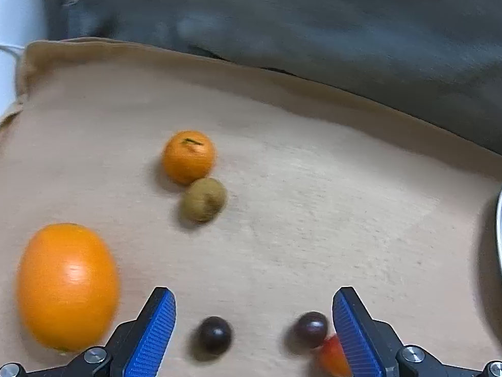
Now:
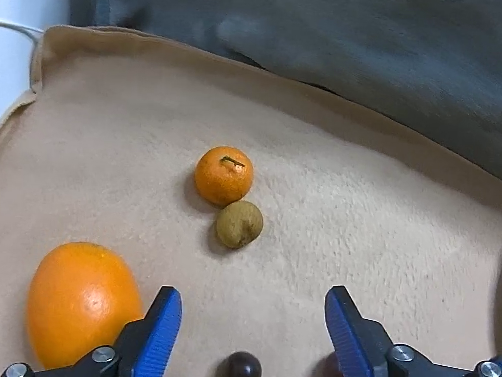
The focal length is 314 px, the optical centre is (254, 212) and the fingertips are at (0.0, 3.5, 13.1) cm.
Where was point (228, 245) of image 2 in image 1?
[197, 219]
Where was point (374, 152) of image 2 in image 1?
[335, 125]
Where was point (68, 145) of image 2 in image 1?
[51, 146]
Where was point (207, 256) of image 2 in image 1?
[178, 231]
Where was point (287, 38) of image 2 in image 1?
[240, 28]
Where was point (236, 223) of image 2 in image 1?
[201, 197]
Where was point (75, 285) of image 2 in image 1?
[60, 264]
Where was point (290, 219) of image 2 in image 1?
[253, 192]
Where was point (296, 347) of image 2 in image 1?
[267, 312]
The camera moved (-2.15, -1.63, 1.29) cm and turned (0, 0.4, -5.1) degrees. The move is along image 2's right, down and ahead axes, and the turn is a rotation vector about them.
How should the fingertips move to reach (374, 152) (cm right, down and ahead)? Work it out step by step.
Match in image 1: (335, 125)
Lens distortion: too large to triangulate
Depth by eye ≈ 21.2 cm
Right of the camera ≈ 8.7 cm
Down from the camera ≈ -4.3 cm
From the fingertips = (right, down, depth) - fingertips = (8.7, -4.3, 21.2) - (0.0, 3.5, 13.1) = (8.7, -7.8, 8.1) cm
Between the fingers? no
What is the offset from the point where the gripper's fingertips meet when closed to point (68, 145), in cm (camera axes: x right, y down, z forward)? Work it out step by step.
Match in image 1: (51, 146)
Lens distortion: too large to triangulate
Depth by eye ≈ 16.8 cm
Right of the camera ≈ -11.6 cm
Down from the camera ≈ -4.2 cm
From the fingertips = (right, down, depth) - fingertips = (-11.6, -4.2, 16.8) - (0.0, 3.5, 13.1) = (-11.6, -7.7, 3.7) cm
Between the fingers? no
